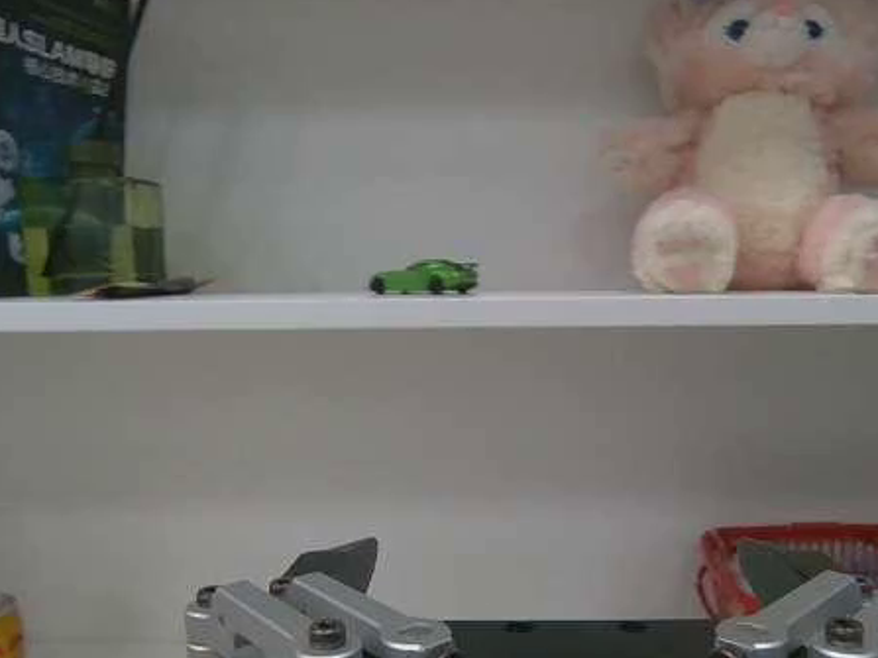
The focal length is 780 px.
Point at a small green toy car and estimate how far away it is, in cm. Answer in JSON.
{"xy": [423, 277], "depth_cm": 53.8}
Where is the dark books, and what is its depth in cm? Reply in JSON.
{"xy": [6, 112], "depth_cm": 56.1}
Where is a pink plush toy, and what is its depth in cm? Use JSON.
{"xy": [768, 140], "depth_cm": 57.2}
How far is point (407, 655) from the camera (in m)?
0.130
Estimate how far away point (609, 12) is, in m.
0.680
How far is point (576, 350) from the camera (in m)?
0.723
